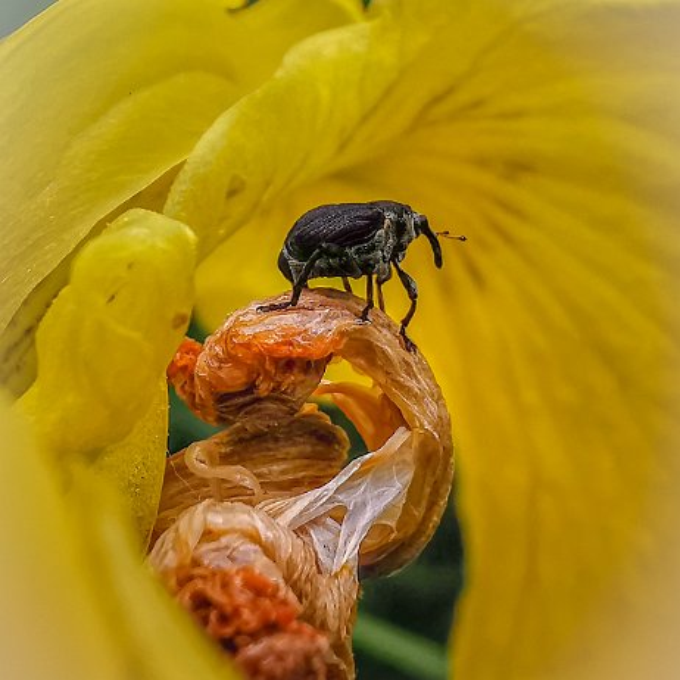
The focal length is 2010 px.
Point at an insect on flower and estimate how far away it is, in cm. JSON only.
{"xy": [356, 249], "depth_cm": 5.7}
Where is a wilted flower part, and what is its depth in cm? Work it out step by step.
Pixel: (292, 455)
Edge pixels: (268, 676), (339, 293)
Size in the image = √((339 - 268)² + (676 - 293)²) = 390 px
Physical size ≈ 1.1 cm
Depth = focal length · physical size / size in the image = 2010 · 1.1 / 390 = 5.7 cm
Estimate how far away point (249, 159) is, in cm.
5.6
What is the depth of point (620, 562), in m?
0.058
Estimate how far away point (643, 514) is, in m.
0.057
